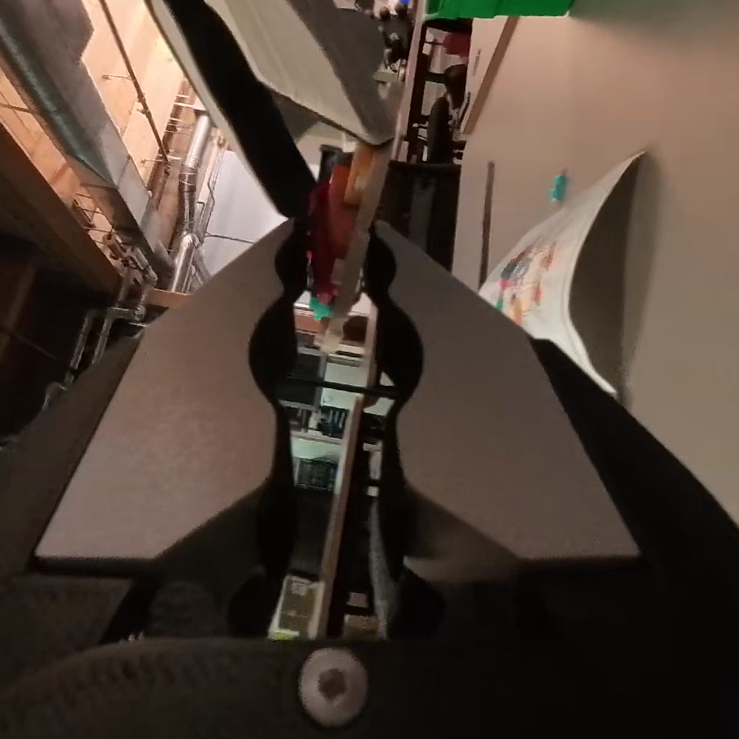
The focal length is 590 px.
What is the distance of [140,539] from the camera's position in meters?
0.07

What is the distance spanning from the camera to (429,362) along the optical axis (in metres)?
0.09

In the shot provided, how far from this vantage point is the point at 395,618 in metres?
0.28

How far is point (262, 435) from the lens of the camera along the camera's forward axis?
3.14 inches

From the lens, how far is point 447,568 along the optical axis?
0.07 m

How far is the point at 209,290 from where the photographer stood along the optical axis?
0.10 metres

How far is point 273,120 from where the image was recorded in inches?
6.33

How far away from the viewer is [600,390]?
0.09 meters

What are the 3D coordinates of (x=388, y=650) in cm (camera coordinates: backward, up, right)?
(-5.7, -2.4, 0.1)

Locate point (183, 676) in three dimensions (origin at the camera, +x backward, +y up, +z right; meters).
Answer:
(-0.054, -0.026, -0.016)

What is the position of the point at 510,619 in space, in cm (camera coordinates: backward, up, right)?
(-6.4, -2.4, 1.4)

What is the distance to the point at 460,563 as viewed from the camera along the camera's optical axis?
0.07 metres
